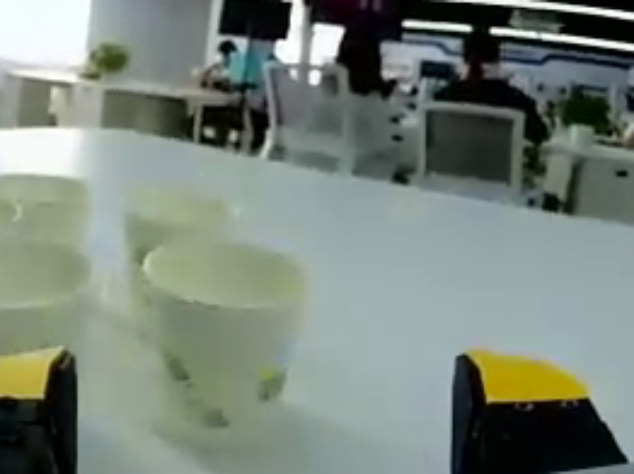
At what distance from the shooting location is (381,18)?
282.9 cm

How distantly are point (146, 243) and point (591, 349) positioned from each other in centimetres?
32.1

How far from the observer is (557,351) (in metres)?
0.340

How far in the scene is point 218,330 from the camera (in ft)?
0.615

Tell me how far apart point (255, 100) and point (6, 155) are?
11.475 feet

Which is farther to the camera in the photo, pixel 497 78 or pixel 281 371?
pixel 497 78

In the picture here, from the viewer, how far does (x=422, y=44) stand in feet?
17.715

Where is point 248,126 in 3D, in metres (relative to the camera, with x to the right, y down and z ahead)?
(-0.567, -0.908, 4.136)

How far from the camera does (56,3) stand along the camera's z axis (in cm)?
474.8

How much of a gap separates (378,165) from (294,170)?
4.411 feet

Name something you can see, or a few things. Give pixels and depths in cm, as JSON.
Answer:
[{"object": "table", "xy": [427, 286], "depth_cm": 45.1}]

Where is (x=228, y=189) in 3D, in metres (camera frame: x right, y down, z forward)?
(-0.124, -0.066, 0.713)

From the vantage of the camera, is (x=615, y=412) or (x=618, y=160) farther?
(x=618, y=160)

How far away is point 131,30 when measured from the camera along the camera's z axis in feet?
17.726

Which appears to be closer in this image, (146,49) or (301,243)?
(301,243)

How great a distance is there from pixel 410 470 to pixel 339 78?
6.163 feet

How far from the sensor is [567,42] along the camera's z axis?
501.7cm

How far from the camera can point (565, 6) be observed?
16.098 feet
